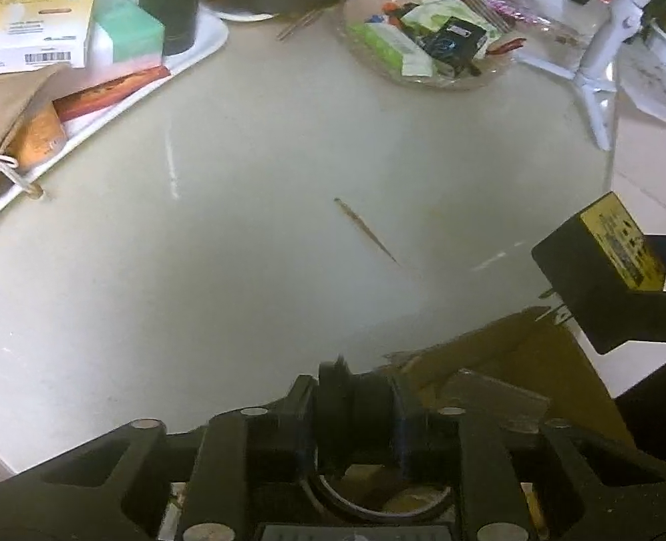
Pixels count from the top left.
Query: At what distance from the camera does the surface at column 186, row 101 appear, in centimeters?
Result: 44.3 centimeters.
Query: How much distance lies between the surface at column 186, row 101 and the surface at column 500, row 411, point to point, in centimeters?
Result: 38.1 centimeters.
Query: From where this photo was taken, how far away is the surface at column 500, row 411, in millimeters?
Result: 294 millimeters.
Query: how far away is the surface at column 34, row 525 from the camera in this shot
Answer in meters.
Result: 0.055 meters.
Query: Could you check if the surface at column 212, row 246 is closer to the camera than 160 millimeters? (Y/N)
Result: N.
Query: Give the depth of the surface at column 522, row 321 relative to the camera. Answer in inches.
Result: 11.4 inches.
